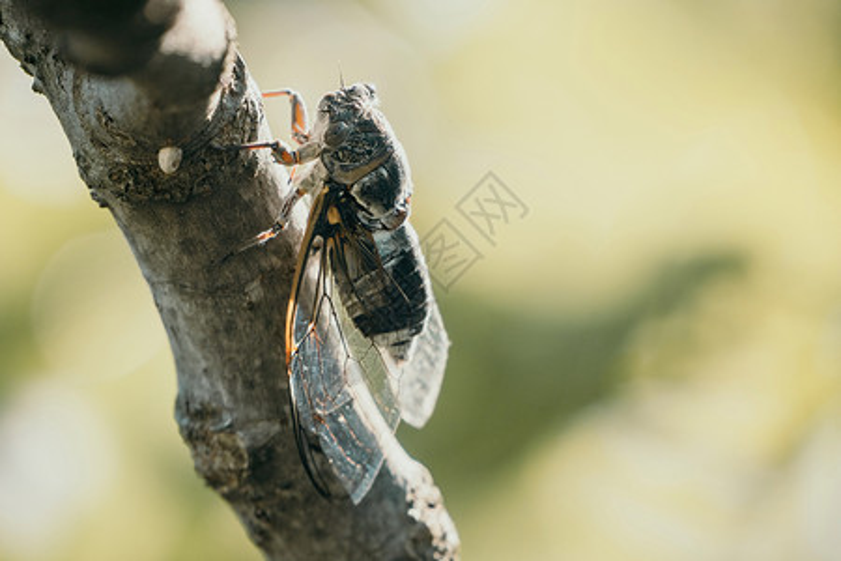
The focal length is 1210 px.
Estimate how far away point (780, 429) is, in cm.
15.8
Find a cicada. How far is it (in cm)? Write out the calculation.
Position in the image: (356, 290)
Edges: (344, 88), (363, 496)
Size in the image = sqrt((363 - 344)**2 + (496 - 88)**2) = 408 px
True size ~ 4.2 cm
Depth = focal length * true size / size in the image = 1210 * 4.2 / 408 = 12.5 cm
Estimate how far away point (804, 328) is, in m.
0.164
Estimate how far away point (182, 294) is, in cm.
9.8
